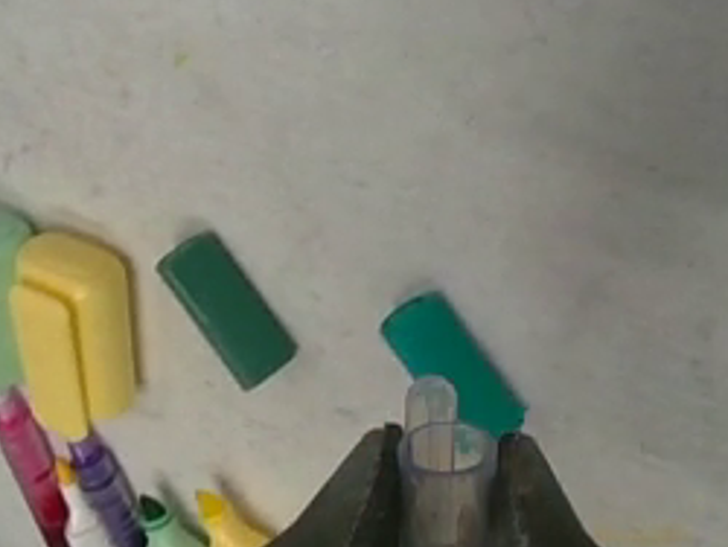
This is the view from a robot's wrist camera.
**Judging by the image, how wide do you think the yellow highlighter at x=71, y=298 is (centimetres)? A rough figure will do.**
2

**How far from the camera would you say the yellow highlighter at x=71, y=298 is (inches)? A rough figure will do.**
9

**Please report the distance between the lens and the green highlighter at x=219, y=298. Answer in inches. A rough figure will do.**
9

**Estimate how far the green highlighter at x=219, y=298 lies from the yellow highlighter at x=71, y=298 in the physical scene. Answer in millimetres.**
33

